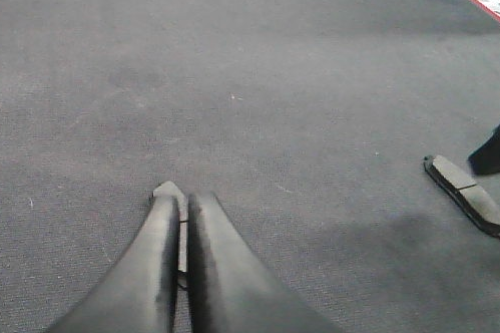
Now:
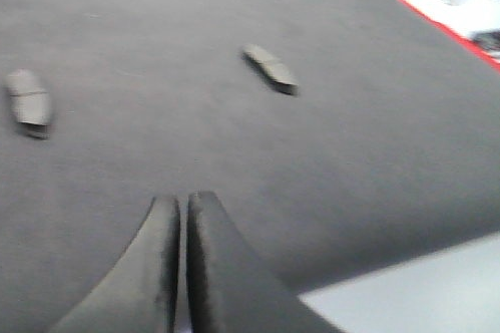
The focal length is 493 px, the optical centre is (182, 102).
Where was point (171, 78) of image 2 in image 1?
[344, 201]
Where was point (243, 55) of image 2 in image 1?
[429, 171]
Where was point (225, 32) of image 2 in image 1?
[395, 130]
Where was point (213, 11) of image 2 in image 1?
[374, 97]
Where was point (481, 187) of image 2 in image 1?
out of view
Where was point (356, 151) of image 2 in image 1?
out of view
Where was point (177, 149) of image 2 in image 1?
[375, 328]
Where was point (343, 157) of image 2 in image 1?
out of view
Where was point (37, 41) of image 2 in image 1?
[177, 134]
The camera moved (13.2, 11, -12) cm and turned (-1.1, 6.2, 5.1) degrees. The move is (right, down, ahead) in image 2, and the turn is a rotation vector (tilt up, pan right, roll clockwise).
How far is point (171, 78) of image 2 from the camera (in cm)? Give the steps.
Same point in image 1: (344, 201)
Lens distortion: small
Corrected for the turn = (344, 201) rotated by (1.1, -6.2, -5.1) degrees = (294, 176)
Parallax in x = 294 - 171 = 123 px
Pixels from centre = 294 - 182 = 112 px
Depth = (focal length · move right - pixels from centre · move ahead) / parallax = (493 · 13.2 - 112 · (-12)) / 123 = (6507.6 - (-1344)) / 123 = 7851.6 / 123 = 63.8 cm
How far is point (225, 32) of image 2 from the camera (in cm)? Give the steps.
Same point in image 1: (395, 130)
Lens distortion: small
Corrected for the turn = (395, 130) rotated by (1.1, -6.2, -5.1) degrees = (335, 104)
Parallax in x = 335 - 225 = 110 px
Pixels from centre = 335 - 182 = 153 px
Depth = (focal length · move right - pixels from centre · move ahead) / parallax = (493 · 13.2 - 153 · (-12)) / 110 = (6507.6 - (-1836)) / 110 = 8343.6 / 110 = 75.9 cm
